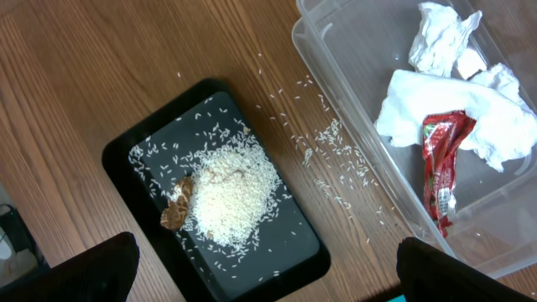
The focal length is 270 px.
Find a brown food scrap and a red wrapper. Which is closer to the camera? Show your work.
Brown food scrap: at (176, 212), depth ~ 34.8 cm
Red wrapper: at (448, 127), depth ~ 29.5 cm
Comparison: 29.5 < 34.8
Closer: red wrapper
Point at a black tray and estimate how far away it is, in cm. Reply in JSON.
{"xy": [297, 257], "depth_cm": 36.0}
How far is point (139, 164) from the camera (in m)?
0.371
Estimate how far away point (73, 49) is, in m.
0.370
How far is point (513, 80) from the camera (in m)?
0.294
